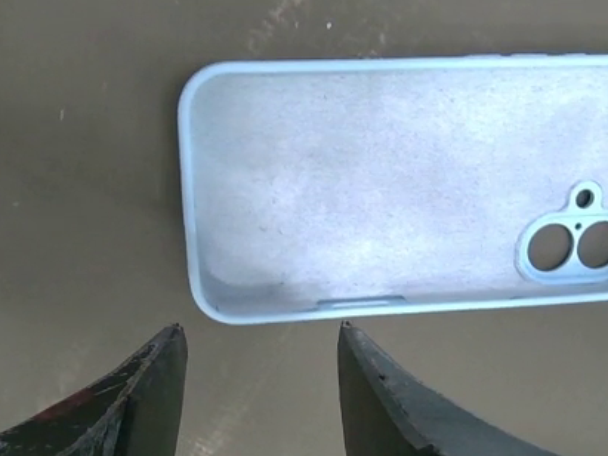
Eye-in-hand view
1. Looking at this photo, what's the depth of the surface at (110, 308)?
About 0.180 m.
2. Give me the range from the camera to the surface at (370, 350).
About 0.124 m.
3. depth check: the surface at (311, 19) beyond the surface at (592, 316)? Answer yes or no.
No.
